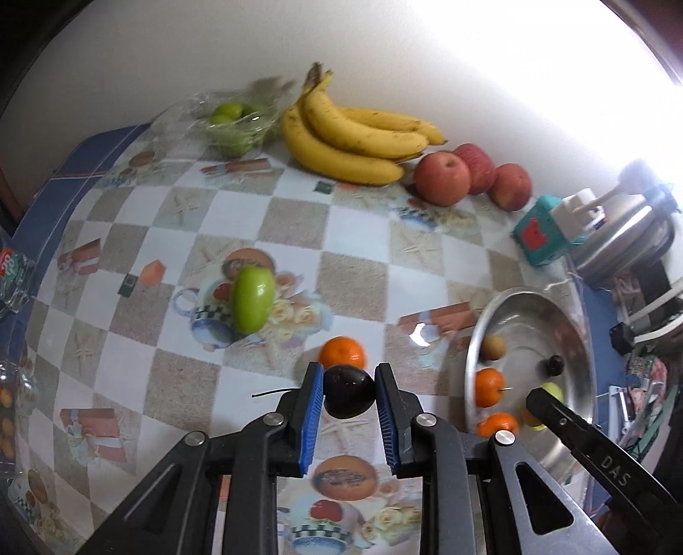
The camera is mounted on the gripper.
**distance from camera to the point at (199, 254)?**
22.8 cm

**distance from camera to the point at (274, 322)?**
21.7 cm

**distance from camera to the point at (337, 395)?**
11.5 cm

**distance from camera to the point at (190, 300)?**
20.9 cm

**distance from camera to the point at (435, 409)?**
21.0 cm

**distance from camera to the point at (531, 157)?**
33.8 cm

